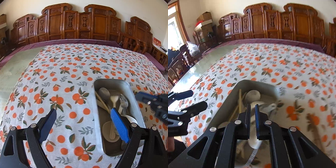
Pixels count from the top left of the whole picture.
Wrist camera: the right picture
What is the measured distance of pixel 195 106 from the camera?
0.352ft

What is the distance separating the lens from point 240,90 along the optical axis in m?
0.24

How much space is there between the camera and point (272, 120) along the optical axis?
0.613 ft

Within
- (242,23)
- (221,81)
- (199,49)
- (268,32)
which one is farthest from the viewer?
(199,49)

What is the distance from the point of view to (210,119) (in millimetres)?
218

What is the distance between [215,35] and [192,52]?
2.277 feet

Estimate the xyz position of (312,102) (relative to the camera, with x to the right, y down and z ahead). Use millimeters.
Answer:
(188, 56, 190)

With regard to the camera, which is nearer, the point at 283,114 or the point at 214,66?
the point at 283,114

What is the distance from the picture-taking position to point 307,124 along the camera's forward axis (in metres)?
0.15

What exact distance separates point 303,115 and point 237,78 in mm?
285

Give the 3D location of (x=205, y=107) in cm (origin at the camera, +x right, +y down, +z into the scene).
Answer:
(-8.8, 4.4, 12.8)

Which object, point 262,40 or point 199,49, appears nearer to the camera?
point 262,40

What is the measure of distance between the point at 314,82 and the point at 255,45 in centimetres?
52.1

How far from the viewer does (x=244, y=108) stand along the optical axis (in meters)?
0.22

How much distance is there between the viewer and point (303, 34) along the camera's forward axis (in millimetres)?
802

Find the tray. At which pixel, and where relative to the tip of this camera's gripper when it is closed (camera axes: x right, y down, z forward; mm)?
[256, 82], offset (12, -45, 97)

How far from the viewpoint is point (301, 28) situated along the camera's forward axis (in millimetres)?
756

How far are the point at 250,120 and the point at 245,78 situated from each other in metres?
0.25
